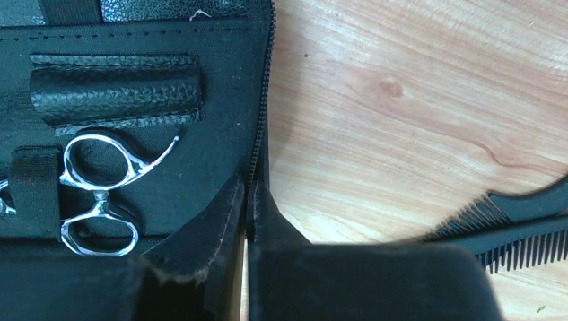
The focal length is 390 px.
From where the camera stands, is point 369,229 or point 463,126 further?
point 369,229

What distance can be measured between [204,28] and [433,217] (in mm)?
125

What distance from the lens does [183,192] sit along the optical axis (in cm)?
15.0

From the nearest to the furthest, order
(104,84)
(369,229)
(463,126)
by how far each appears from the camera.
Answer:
(104,84) → (463,126) → (369,229)

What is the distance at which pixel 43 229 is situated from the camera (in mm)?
149

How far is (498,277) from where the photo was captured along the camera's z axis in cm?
19.7

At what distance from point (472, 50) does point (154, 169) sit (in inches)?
4.84

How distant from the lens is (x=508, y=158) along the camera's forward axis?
16.1 cm

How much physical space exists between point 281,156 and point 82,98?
7.4 cm

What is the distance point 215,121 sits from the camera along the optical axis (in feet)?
0.45

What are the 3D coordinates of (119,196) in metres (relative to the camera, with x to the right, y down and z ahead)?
(-0.065, 0.014, 0.149)

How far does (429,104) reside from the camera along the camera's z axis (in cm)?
14.6

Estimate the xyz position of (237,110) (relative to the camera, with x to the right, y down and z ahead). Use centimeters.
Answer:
(-1.7, -1.8, 13.6)

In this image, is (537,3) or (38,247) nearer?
(537,3)

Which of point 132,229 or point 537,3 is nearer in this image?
point 537,3

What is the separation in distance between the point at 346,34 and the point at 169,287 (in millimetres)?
109

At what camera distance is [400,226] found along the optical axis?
6.90 inches

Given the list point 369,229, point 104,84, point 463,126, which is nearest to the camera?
point 104,84

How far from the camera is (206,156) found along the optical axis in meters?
0.14

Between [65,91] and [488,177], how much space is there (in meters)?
0.17

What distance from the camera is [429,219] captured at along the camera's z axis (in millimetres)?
174

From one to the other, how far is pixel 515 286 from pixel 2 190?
0.778ft

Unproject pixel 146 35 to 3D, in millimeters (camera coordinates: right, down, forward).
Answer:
(-45, -41, 121)
